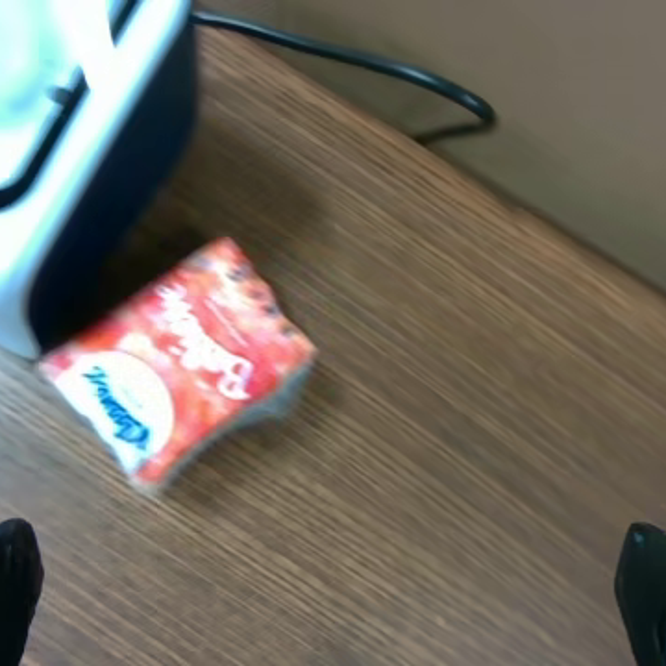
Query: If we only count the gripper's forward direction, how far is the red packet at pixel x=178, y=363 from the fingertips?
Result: 8.5 cm
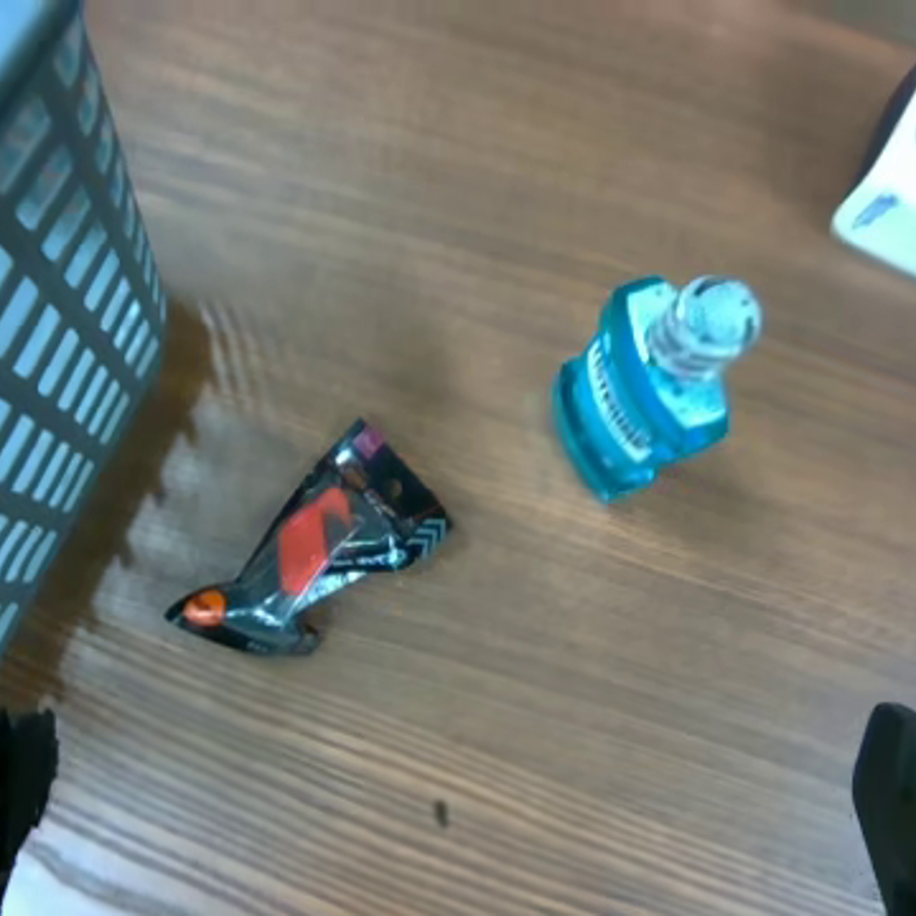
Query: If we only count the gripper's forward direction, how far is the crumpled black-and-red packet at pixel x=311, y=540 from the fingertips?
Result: 28.0 cm
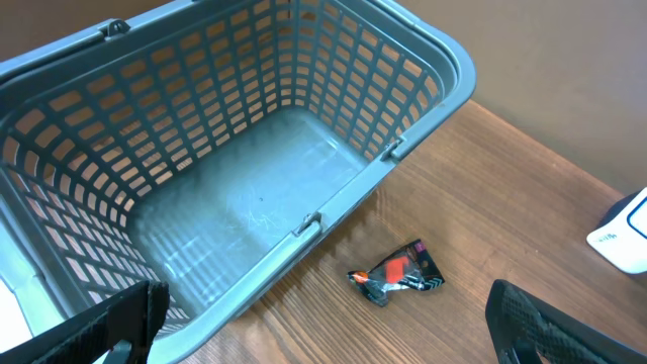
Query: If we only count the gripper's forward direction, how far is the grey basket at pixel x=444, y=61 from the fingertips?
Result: 30.8 cm
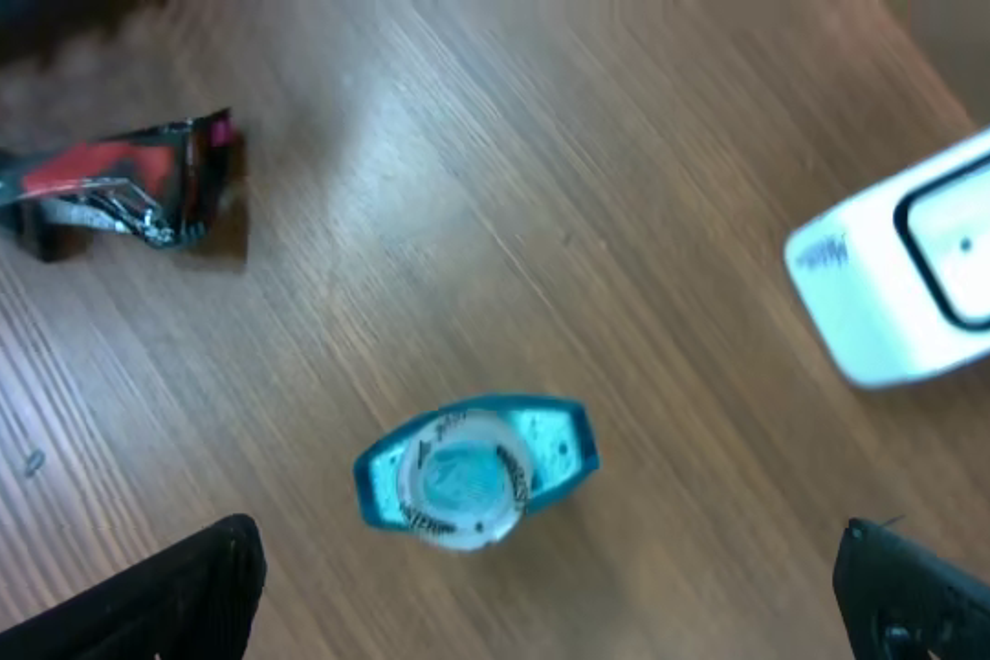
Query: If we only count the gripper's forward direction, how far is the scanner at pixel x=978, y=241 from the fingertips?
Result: 18.6 cm
